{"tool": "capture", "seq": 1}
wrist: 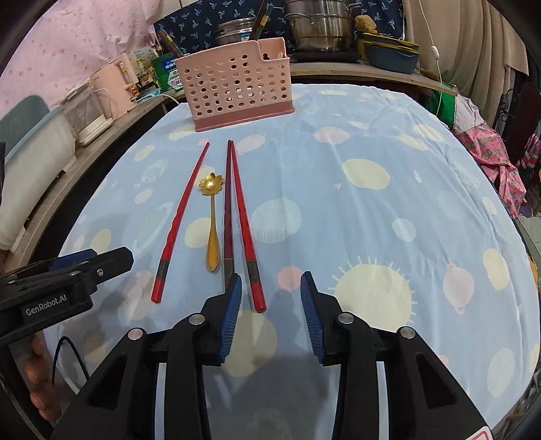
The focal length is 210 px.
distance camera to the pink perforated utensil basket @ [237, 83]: 0.28 meters
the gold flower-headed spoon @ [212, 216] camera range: 0.20 meters
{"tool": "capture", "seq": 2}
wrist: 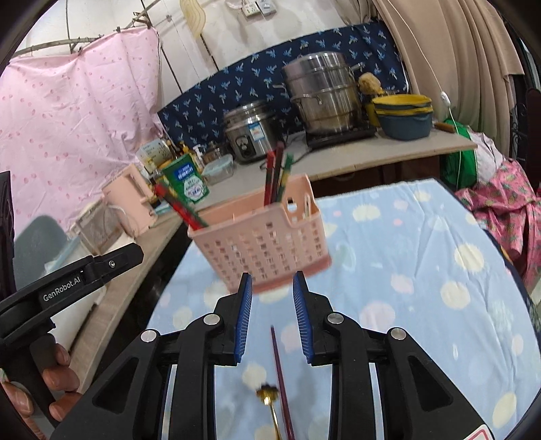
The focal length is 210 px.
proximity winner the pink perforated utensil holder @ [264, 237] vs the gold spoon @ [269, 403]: the gold spoon
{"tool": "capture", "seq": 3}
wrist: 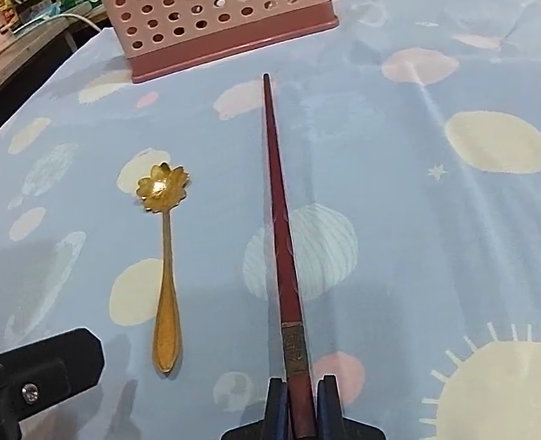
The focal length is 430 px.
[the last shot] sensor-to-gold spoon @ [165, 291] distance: 0.18 meters
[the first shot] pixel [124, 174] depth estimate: 0.30 meters
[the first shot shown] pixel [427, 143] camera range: 0.23 meters
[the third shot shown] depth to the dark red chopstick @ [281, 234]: 0.17 meters
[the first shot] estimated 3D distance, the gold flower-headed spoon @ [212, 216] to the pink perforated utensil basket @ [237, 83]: 0.24 meters
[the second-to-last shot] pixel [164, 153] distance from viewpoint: 1.12 meters
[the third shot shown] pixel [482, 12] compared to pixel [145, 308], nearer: pixel [145, 308]
